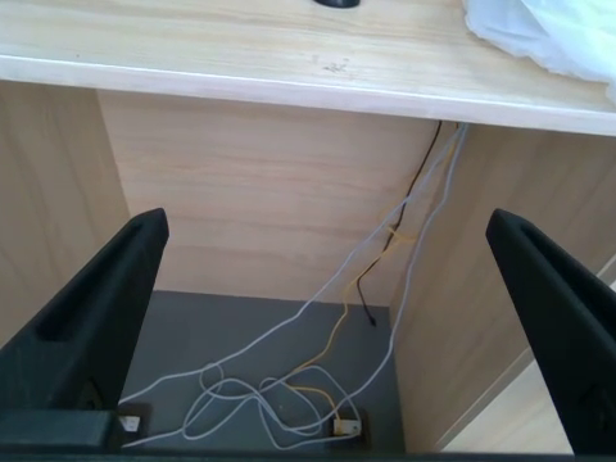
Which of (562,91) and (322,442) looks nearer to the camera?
(562,91)

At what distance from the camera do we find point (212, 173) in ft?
3.259

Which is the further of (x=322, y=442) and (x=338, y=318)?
(x=338, y=318)

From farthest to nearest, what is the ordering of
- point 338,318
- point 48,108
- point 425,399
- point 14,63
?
point 338,318 → point 425,399 → point 48,108 → point 14,63

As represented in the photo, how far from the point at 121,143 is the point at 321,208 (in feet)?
1.568

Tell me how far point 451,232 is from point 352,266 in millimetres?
363

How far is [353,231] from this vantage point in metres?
1.121

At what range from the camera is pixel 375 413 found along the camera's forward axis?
1.133 m

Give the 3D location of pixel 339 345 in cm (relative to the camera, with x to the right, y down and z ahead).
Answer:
(9.3, 33.4, 124.7)

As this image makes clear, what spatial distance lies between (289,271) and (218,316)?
258 millimetres

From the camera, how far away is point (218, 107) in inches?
34.47

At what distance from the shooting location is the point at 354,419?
1.121 meters

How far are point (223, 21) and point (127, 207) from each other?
0.788 m

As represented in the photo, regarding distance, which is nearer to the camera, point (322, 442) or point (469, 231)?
point (469, 231)

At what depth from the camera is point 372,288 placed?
1.282 metres

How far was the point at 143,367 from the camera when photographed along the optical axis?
1.173 meters

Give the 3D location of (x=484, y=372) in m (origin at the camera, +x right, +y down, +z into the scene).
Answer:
(0.302, 0.242, 0.737)

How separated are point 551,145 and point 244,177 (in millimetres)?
620

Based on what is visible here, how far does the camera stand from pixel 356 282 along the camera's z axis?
1.267 metres

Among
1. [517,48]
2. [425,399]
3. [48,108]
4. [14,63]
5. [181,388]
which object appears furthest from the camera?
[181,388]

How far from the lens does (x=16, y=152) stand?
62.6 cm

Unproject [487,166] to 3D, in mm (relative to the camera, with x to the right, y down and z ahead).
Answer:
(324, -116, 787)

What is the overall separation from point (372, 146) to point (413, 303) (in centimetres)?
42.8
